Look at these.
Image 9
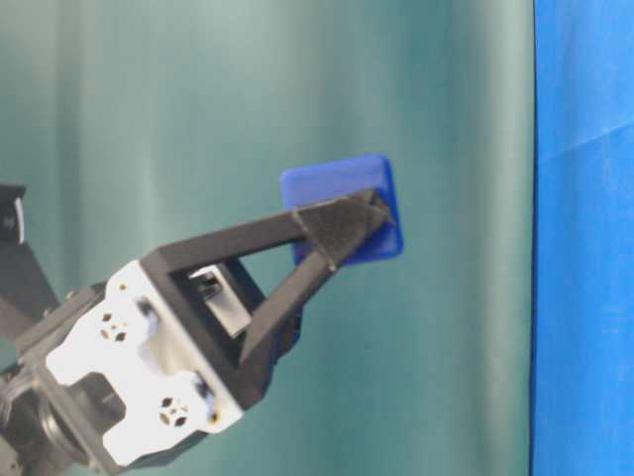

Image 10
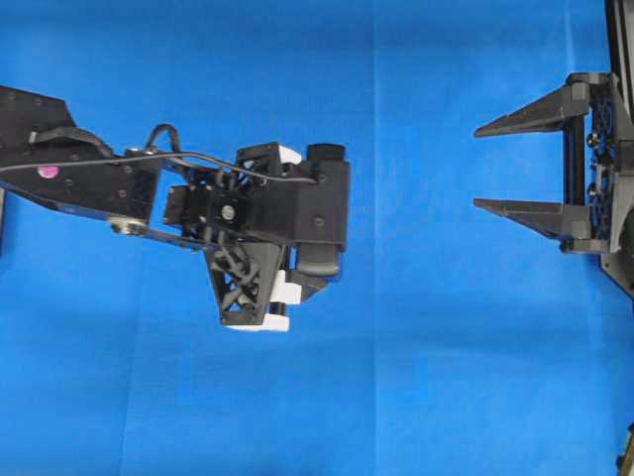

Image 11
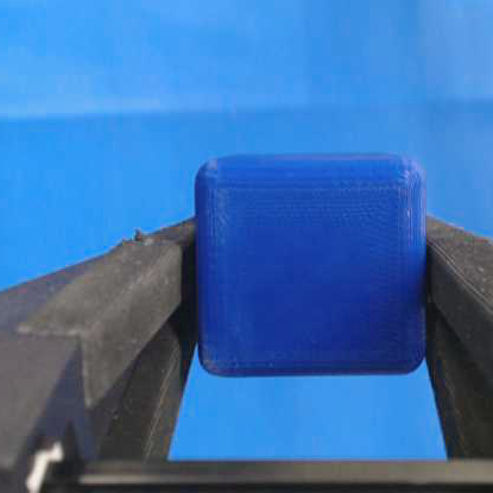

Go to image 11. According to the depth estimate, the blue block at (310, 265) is 13.7 cm from the camera.
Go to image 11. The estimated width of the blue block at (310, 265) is 4.2 cm.
